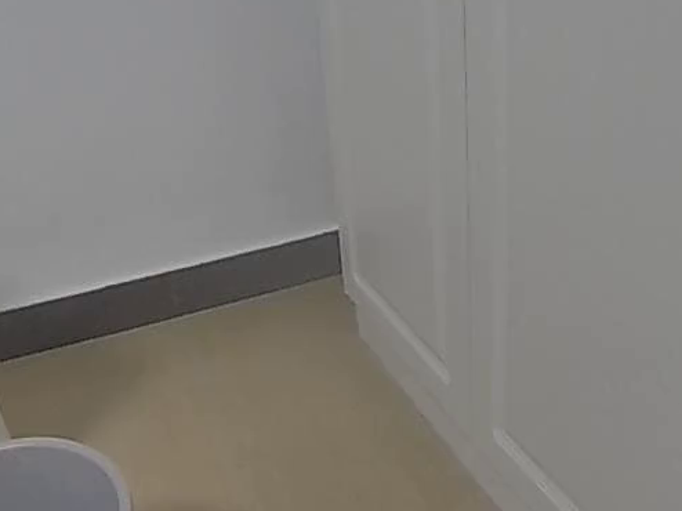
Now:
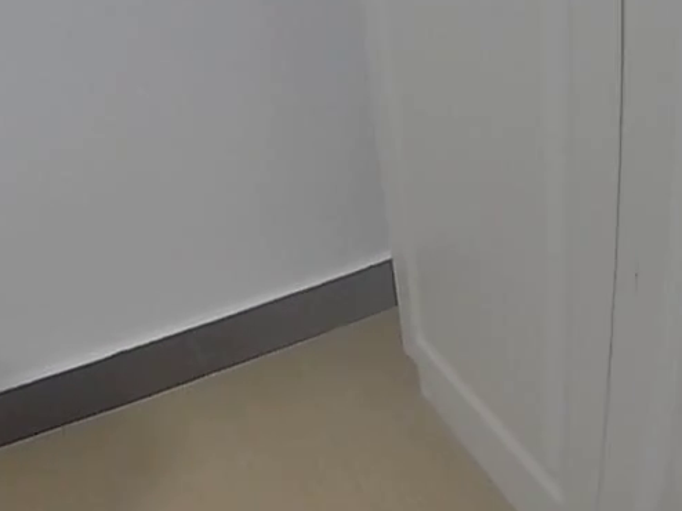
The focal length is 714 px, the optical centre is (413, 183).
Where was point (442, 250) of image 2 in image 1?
[370, 188]
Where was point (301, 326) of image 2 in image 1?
[264, 279]
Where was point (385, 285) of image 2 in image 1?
[333, 250]
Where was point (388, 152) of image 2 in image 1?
[335, 116]
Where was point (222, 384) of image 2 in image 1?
[194, 322]
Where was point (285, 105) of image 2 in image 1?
[261, 87]
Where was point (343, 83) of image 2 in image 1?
[309, 73]
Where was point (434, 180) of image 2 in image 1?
[364, 131]
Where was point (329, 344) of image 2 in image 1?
[287, 296]
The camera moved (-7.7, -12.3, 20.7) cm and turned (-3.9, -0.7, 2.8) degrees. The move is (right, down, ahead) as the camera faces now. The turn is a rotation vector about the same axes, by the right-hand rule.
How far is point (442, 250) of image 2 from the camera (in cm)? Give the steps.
Match in image 1: (370, 188)
Lens distortion: small
Without the rotation = (370, 188) rotated by (3.9, 0.7, -2.8) degrees = (378, 141)
Shift in y = 141 - 250 = -109 px
Pixels from centre = 141 - 183 = -42 px
Depth = (focal length * move down - pixels from centre * move ahead) / shift = (714 * (-12.3) - (-42) * 20.7) / (-109) = (-8782.2 - (-869.4)) / (-109) = -7912.8 / (-109) = 72.6 cm
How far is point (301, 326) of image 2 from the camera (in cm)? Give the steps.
Match in image 1: (264, 279)
Lens distortion: small
Without the rotation = (264, 279) rotated by (3.9, 0.7, -2.8) degrees = (278, 237)
Shift in y = 237 - 326 = -89 px
Pixels from centre = 237 - 183 = 54 px
Depth = (focal length * move down - pixels from centre * move ahead) / shift = (714 * (-12.3) - 54 * 20.7) / (-89) = (-8782.2 - 1117.8) / (-89) = -9900 / (-89) = 111.2 cm
